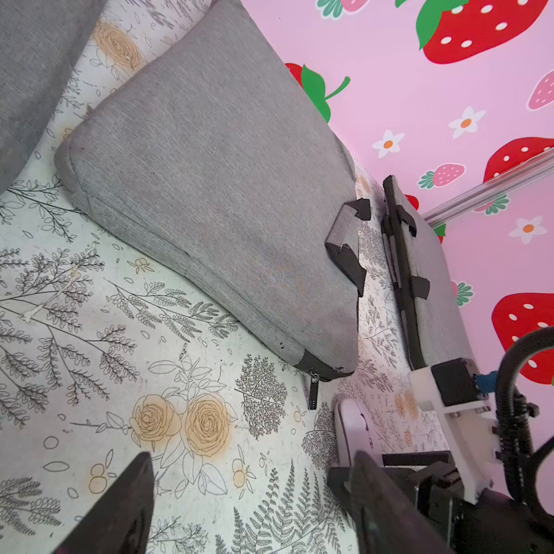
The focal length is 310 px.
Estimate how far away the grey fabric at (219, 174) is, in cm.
26.3
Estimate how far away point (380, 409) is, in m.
0.38
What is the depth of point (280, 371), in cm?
27.9
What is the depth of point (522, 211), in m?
0.70
